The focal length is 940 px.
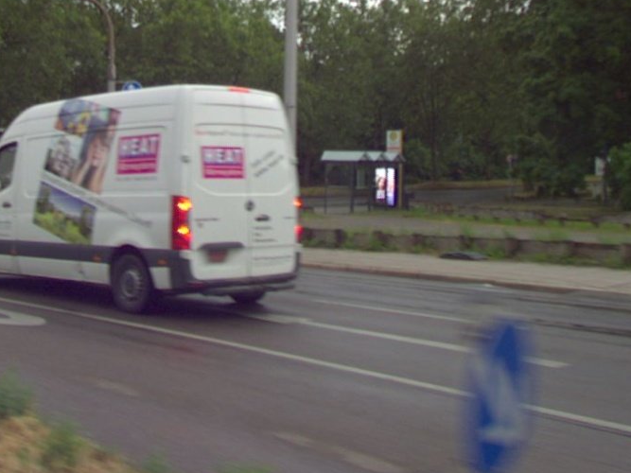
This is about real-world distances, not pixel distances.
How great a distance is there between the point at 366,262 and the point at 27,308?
25.1 feet

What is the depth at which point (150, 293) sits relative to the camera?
34.0ft

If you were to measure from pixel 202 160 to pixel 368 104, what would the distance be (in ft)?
193

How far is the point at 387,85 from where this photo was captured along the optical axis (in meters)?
69.1

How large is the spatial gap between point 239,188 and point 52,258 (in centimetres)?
285

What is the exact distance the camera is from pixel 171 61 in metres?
46.3

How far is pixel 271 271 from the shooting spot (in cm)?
1089

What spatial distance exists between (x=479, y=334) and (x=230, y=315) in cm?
277

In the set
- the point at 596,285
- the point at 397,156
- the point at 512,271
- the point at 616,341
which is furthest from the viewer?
the point at 397,156

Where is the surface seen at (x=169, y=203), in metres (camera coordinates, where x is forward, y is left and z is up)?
(10.14, 1.58, 0.34)

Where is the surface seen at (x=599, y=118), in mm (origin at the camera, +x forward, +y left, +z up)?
(36972, -10219, 4289)

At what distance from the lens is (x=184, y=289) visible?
33.3 ft

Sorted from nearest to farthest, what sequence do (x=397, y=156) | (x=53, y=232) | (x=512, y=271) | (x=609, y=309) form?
(x=53, y=232) < (x=609, y=309) < (x=512, y=271) < (x=397, y=156)

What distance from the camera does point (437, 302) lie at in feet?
44.0

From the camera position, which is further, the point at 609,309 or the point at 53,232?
the point at 609,309

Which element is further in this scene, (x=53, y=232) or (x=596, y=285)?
(x=596, y=285)

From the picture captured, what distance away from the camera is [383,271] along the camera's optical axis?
54.4 feet

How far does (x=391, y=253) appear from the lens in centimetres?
1917

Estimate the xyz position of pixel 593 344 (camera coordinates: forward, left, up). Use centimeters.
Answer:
(999, -265, -100)

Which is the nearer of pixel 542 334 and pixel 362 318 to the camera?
pixel 542 334

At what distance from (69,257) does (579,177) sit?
3027 centimetres

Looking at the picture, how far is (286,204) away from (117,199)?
196 centimetres

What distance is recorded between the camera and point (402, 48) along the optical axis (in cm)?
7834
